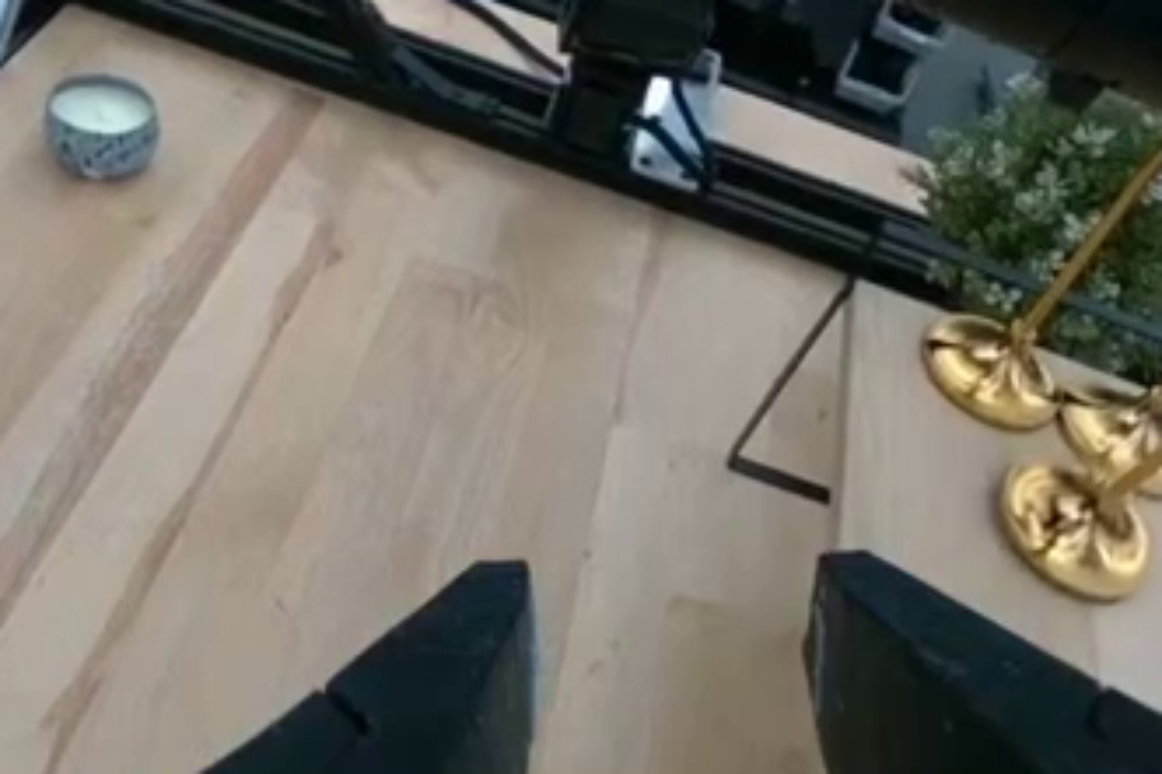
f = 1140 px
Question: If the plant and the short round whitish candle got mixed up and traded places, where would the short round whitish candle sit relative to the plant afterward, right or left?
Answer: Right

Question: Which way, leftward or rightward in the camera's view, must the short round whitish candle be slid to knock into the plant?
Answer: Rightward

